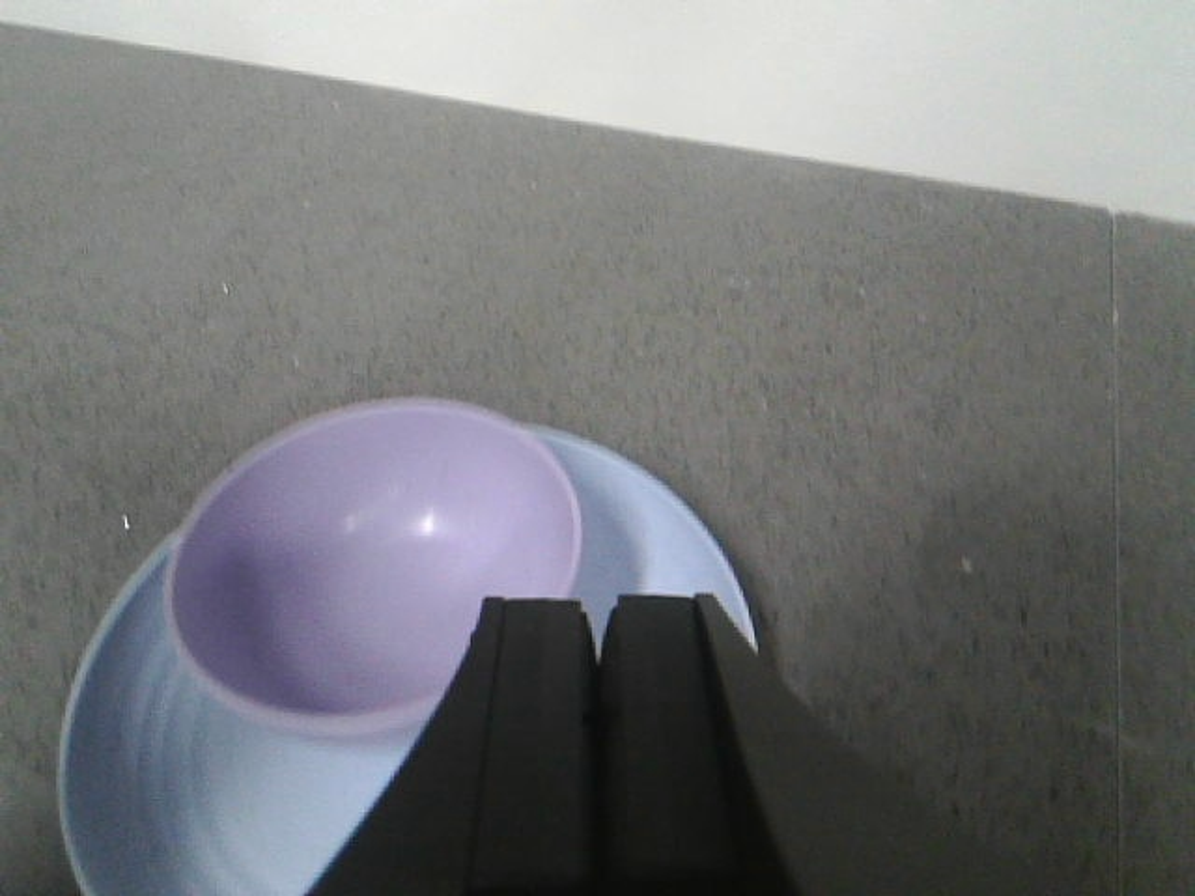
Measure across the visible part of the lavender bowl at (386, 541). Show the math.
True size ~ 13.2 cm
Endpoints: (213, 692), (519, 426)
Size in the image = sqrt((519 - 213)**2 + (692 - 426)**2) = 405 px
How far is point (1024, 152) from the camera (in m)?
0.542
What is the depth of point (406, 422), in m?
0.349
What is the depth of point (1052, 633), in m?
0.348
